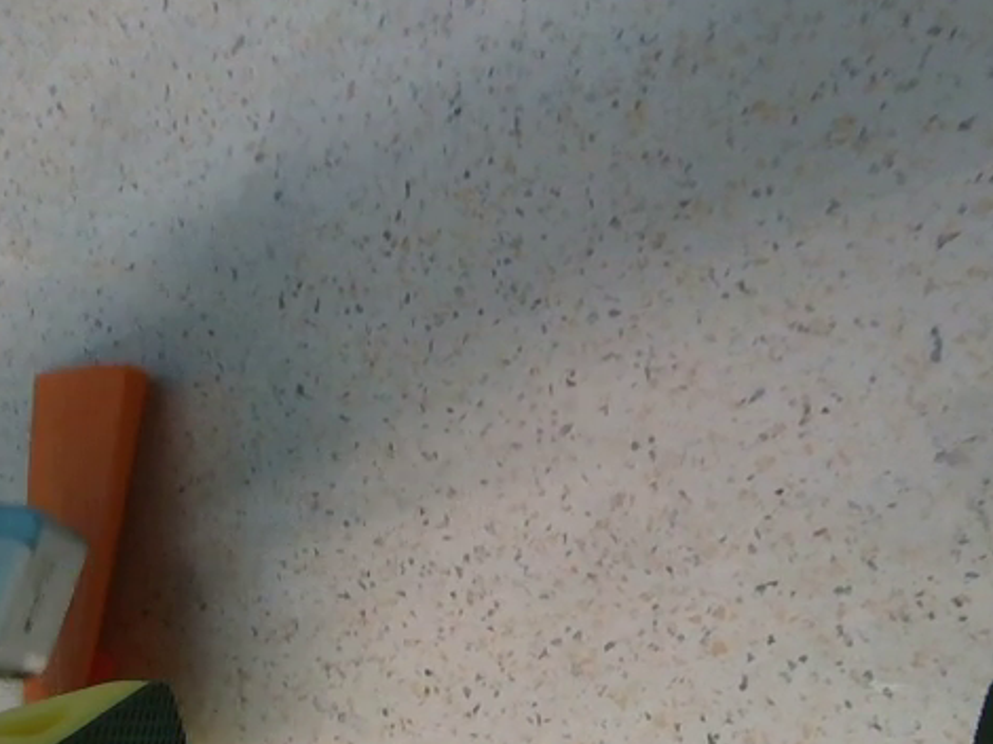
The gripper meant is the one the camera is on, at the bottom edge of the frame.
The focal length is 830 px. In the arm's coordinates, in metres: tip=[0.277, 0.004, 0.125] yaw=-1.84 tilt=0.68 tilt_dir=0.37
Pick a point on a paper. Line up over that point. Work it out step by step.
Paper: at (85, 495)
Going straight down, the gripper lands at: (796, 589)
Gap right in the picture ≈ -0.249 m
Gap up in the picture ≈ 0.024 m
Picture right, in the arm's axes = (cos(yaw), sin(yaw)) = (cos(-1.84), sin(-1.84)) = (-0.266, -0.964)
Picture up, in the arm's axes = (-sin(yaw), cos(yaw)) = (0.964, -0.266)
Move = gap right × picture right + gap up × picture up = -0.249 × (-0.266, -0.964) + 0.024 × (0.964, -0.266) = (0.089, 0.234) m
Goal = tip + move = (0.277, 0.004) + (0.089, 0.234) = (0.366, 0.238) m
Distance to move = √(0.089² + 0.234²) = 0.250 m
Lined up already (within 0.02 m)? 0.250 ≥ 0.02, so no
